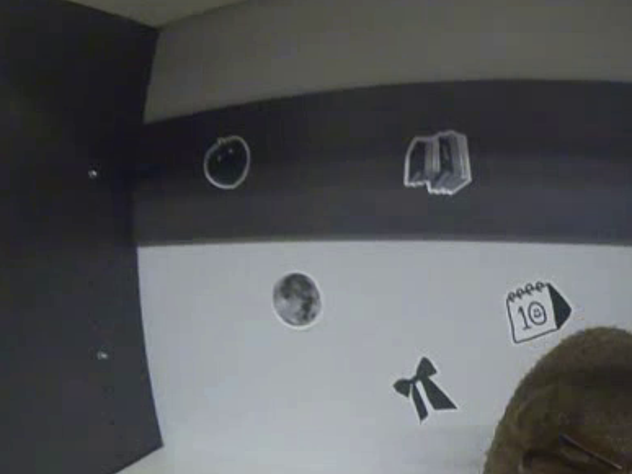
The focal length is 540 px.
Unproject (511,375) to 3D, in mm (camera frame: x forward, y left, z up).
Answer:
(312, -126, -101)

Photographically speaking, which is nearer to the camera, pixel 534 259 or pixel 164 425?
pixel 534 259

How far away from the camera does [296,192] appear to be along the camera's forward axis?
37.7 centimetres

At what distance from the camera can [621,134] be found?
0.280m

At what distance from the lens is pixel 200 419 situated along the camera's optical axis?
427mm

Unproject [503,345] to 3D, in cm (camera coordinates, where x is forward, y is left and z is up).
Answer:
(31.4, -12.0, -7.8)

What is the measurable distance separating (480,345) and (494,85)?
0.639 ft

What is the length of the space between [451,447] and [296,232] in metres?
0.205

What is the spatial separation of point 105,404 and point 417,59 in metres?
0.380

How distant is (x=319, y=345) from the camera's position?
14.65 inches

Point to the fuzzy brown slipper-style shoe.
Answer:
[614, 465]

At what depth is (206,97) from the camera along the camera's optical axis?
415 millimetres

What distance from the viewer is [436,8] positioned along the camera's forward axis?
0.333m

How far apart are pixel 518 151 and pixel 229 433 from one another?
336 millimetres

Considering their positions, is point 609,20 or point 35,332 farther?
point 35,332

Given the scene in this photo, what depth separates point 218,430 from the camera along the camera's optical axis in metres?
0.419

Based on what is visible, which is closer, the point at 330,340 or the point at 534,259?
the point at 534,259

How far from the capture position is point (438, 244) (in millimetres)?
333
